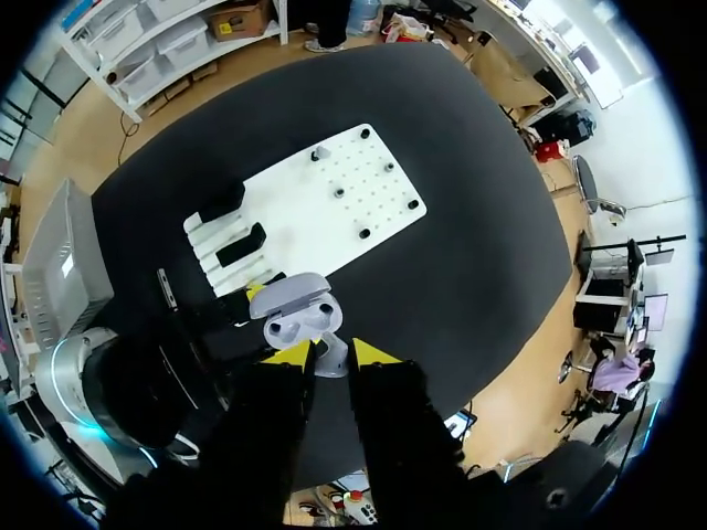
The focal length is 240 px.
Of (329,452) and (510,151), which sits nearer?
(329,452)

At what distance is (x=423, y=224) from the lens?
0.308 meters

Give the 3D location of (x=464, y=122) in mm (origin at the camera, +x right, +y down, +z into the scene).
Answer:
(232, -252, 335)

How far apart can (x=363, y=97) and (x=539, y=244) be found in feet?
1.430

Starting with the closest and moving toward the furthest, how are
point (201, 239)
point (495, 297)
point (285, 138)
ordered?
1. point (201, 239)
2. point (285, 138)
3. point (495, 297)

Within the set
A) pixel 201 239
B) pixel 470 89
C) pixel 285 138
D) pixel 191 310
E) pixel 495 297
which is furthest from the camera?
pixel 470 89

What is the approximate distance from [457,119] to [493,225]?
0.203m

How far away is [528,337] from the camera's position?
0.333 metres

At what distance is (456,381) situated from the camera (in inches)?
12.03

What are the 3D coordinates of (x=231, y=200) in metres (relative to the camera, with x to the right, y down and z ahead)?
(-0.126, -0.066, 0.246)

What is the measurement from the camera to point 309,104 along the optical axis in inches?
11.68

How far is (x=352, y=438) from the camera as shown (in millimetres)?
278

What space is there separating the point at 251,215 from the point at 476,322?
36.3cm

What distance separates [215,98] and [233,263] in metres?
0.280

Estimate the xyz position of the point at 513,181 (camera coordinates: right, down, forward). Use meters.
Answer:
(0.336, -0.147, 0.344)

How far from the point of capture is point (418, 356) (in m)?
0.298

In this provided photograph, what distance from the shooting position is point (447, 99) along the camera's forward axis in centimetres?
33.4

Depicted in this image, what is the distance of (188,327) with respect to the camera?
0.417 feet

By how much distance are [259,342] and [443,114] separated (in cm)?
46.6

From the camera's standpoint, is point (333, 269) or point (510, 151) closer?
point (333, 269)

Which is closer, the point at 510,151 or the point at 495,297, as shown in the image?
the point at 495,297

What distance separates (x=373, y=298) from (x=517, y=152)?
17.41 inches

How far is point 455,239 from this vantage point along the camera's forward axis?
314 mm
